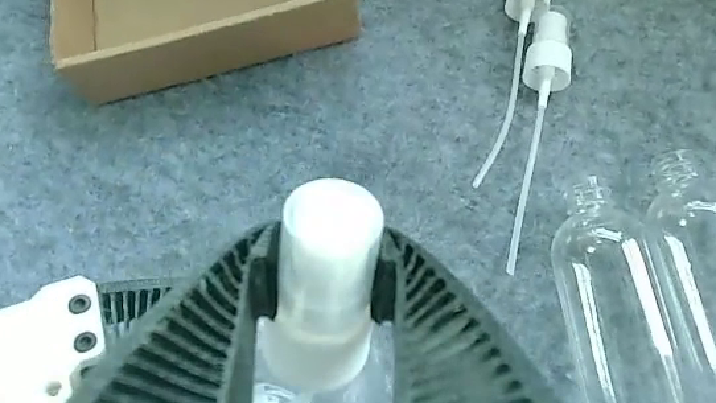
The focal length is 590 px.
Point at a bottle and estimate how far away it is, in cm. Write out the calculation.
Location: (636, 369)
Endpoints: (569, 334), (666, 308)
Size in the image = √((666 − 569)² + (334 − 308)²) = 100 px
Real size ≈ 4.1 cm
Depth = focal length × real size / size in the image = 590 × 4.1 / 100 = 24.2 cm
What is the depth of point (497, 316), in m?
0.249
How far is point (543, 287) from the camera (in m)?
0.252
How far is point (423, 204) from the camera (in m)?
0.270
